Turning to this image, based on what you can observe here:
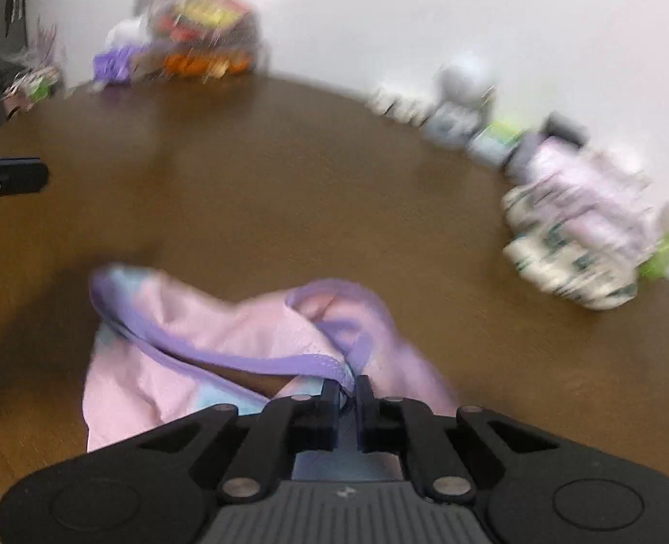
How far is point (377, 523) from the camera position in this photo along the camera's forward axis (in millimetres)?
45

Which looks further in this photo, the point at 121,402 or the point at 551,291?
the point at 551,291

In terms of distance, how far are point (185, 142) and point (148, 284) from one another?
0.272 metres

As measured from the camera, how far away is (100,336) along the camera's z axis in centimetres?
20.8

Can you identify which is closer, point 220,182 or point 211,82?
point 220,182

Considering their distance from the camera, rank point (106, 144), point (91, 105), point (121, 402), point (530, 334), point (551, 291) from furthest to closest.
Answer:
point (91, 105), point (106, 144), point (551, 291), point (530, 334), point (121, 402)

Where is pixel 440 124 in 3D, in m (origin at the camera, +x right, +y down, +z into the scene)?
(0.155, -0.221, 0.492)

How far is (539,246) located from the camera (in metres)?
0.297

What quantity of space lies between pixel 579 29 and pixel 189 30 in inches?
25.29

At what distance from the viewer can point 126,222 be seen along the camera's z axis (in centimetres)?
29.4

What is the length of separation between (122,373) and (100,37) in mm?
1509

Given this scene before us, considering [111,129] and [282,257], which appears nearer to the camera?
[282,257]

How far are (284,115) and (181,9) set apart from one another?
35.5 cm

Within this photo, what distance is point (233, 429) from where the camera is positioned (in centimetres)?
7.9

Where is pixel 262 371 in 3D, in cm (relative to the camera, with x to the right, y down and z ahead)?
(-3.6, 4.9, 17.5)

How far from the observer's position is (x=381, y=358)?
0.182 m

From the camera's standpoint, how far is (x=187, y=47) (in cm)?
55.1

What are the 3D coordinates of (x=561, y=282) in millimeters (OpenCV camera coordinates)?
(205, 7, 282)

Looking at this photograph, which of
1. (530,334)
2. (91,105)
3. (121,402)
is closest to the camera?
(121,402)

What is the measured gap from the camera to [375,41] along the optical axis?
1.703 feet

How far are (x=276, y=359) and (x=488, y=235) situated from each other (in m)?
0.254

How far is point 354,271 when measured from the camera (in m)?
0.278

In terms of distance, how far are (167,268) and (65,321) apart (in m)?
0.093
